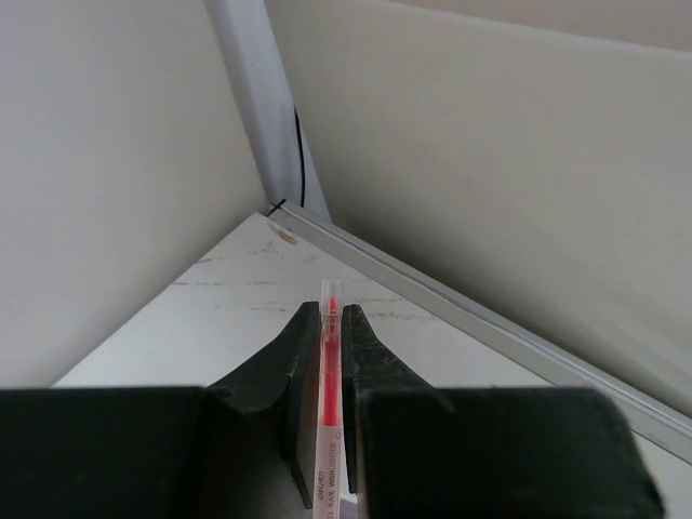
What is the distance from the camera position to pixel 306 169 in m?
0.688

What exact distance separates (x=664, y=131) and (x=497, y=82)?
0.105 m

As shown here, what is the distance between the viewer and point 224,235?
0.500m

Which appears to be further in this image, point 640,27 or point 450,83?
point 450,83

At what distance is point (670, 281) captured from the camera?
0.301m

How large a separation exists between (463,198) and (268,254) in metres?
0.219

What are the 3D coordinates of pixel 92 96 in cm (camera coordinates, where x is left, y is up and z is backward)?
(19.5, 12.8, -31.8)

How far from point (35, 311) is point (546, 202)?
43.0 cm

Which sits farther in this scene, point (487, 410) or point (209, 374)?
point (209, 374)

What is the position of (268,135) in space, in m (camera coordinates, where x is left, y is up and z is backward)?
(0.110, 0.178, -0.579)

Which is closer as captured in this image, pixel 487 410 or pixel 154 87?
pixel 487 410

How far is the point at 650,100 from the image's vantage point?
23.2cm

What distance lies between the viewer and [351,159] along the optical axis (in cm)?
48.1

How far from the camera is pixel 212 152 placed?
0.443 metres

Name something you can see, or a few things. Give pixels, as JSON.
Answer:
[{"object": "thin red pen", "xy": [328, 378]}]

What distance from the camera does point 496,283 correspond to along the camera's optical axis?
447 millimetres

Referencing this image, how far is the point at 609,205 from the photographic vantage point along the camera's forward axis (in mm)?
293

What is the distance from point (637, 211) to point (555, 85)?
10.1 cm
